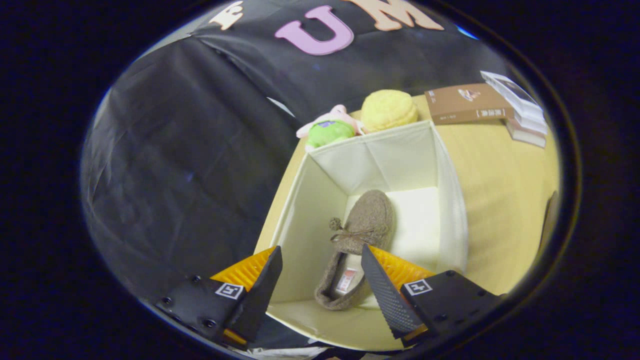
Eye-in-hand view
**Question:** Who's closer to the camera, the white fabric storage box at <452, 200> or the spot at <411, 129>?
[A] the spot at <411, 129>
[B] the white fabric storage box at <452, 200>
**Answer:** B

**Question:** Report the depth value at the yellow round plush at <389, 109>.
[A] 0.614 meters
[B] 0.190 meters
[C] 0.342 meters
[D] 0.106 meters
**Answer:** C

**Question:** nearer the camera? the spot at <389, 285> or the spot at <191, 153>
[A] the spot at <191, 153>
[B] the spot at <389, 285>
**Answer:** B

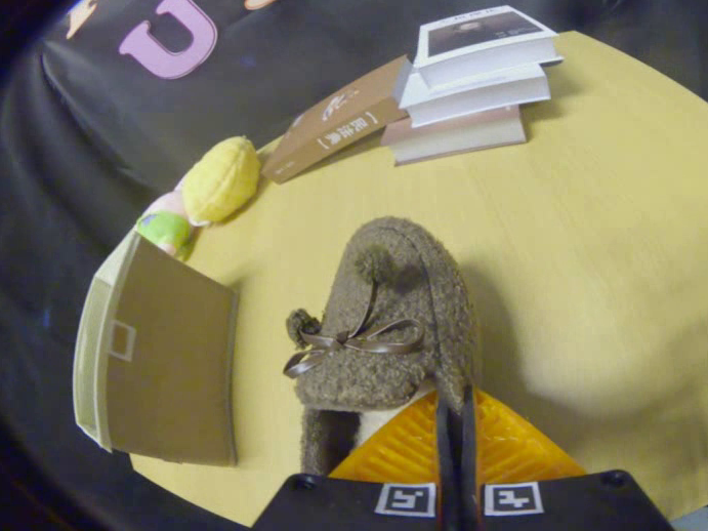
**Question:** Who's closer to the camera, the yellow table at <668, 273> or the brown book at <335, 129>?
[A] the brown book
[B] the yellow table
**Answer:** B

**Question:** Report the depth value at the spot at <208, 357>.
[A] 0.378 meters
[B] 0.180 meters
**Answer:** A

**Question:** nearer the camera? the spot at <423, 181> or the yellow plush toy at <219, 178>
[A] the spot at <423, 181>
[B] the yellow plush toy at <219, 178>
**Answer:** A

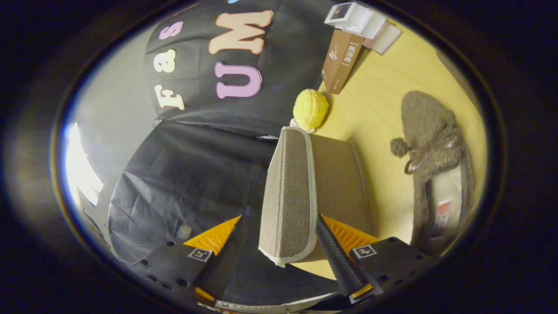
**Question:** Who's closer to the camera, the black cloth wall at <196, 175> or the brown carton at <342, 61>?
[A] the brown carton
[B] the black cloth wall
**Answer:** A

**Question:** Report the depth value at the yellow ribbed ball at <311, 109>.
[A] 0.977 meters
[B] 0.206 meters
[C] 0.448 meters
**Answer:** C

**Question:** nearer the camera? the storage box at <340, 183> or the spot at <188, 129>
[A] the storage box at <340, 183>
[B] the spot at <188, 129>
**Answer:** A

